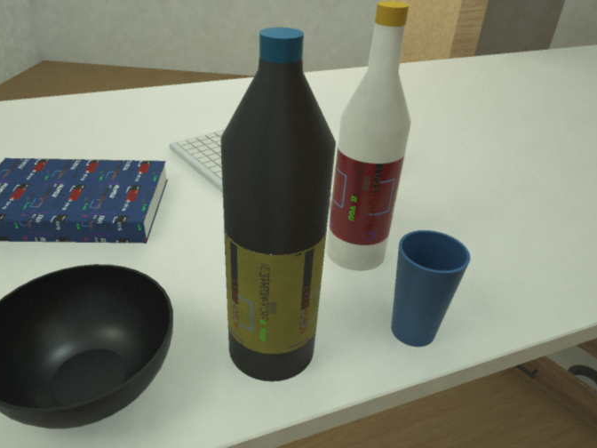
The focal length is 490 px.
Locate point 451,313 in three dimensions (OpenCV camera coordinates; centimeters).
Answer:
(17.3, 10.1, 56.4)

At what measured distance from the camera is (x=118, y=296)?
49.8 cm

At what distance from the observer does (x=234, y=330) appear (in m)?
0.46

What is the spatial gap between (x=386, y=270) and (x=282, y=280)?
9.92 inches

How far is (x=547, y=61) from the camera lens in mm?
1414

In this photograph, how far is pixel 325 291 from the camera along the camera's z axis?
1.910 ft

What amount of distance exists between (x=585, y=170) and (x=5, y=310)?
2.934 feet

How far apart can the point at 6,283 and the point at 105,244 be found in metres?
0.12

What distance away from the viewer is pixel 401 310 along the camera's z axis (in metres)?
0.50

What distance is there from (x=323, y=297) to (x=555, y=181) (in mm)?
498

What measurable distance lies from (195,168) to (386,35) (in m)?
0.42

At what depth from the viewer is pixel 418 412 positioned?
55.00 inches

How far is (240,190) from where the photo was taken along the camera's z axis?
361mm

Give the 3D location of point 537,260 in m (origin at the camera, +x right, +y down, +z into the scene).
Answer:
(0.310, 0.048, 0.653)

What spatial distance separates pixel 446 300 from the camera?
1.571 feet

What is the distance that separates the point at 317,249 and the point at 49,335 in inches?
11.28

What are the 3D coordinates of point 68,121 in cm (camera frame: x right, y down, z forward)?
(-44.7, -20.0, 93.9)

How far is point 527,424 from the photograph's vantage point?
1.39 metres

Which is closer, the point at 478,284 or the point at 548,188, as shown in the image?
the point at 478,284
